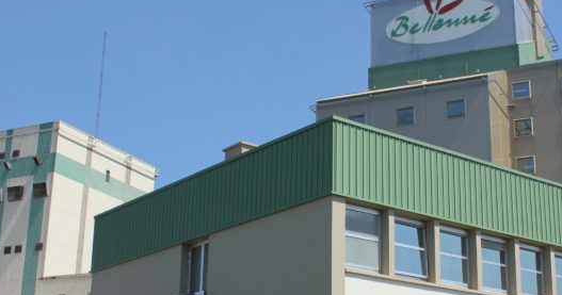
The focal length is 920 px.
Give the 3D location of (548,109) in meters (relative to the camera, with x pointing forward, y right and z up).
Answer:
(50.40, 14.85, 2.14)

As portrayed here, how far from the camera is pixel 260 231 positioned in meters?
21.5

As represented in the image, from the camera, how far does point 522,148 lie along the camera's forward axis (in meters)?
51.2

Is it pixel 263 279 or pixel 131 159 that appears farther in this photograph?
pixel 131 159

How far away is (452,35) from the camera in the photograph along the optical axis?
52008 mm

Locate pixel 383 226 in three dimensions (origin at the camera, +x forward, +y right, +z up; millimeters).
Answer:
(20385, 2270, -1751)

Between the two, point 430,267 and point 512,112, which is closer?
point 430,267

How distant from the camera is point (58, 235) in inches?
1733

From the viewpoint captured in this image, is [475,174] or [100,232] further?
[100,232]

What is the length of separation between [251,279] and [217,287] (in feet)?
5.15

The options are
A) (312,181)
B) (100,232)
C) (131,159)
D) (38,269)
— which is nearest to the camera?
(312,181)

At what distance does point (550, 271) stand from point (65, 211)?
27373mm

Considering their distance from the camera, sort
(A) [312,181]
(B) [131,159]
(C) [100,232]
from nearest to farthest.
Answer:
(A) [312,181] → (C) [100,232] → (B) [131,159]

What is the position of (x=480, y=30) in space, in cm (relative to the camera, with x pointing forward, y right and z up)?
(5127, 1118, 659)

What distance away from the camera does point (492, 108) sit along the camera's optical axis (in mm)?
49670

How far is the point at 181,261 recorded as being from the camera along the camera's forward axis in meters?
24.4

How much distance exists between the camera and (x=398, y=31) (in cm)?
5400

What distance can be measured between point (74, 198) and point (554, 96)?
85.6 feet

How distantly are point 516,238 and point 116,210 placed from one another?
12.3 meters

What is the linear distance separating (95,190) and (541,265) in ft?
92.9

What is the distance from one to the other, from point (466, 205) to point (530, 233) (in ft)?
7.97

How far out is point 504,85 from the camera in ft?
168

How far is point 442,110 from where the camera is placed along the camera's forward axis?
50257 mm
